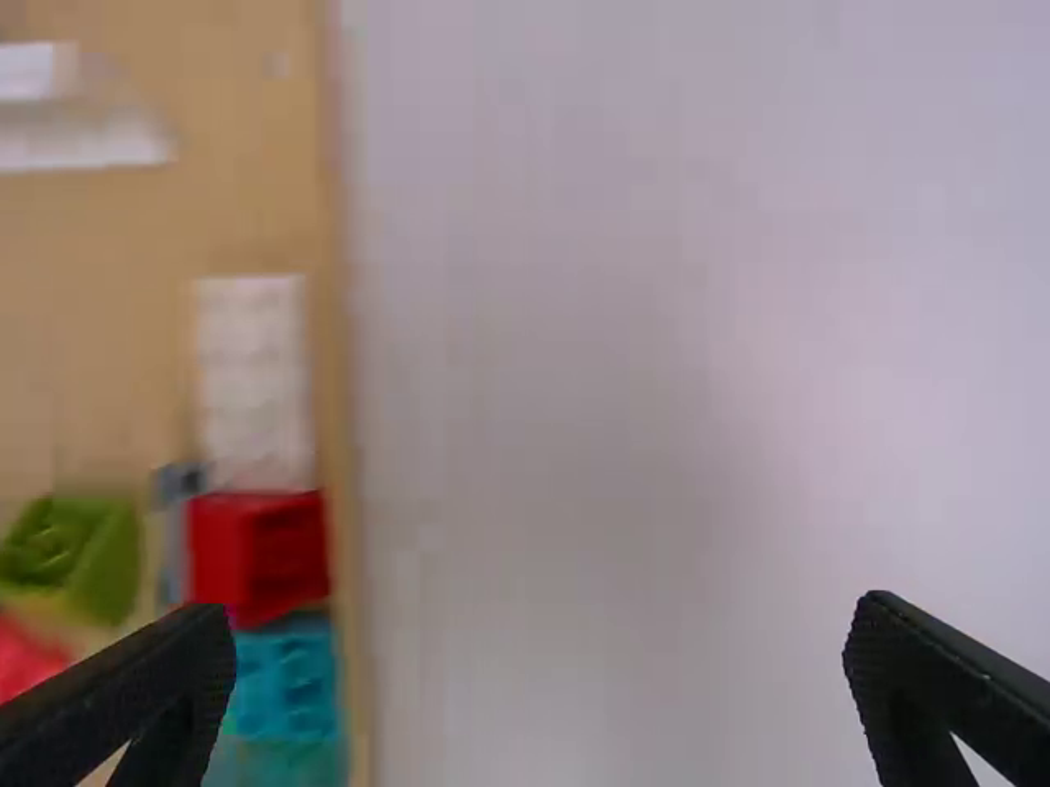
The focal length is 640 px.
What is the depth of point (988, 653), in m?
0.072
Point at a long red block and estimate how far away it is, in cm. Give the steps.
Location: (256, 545)
Endpoints: (256, 494), (261, 623)
Span in the image = √((261 − 256)² + (623 − 494)²) = 129 px
Real span ≈ 3.5 cm
Distance = focal length × real span / span in the image = 640 × 3.5 / 129 = 17.4 cm
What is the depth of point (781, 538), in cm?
17.9
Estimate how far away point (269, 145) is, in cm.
18.5
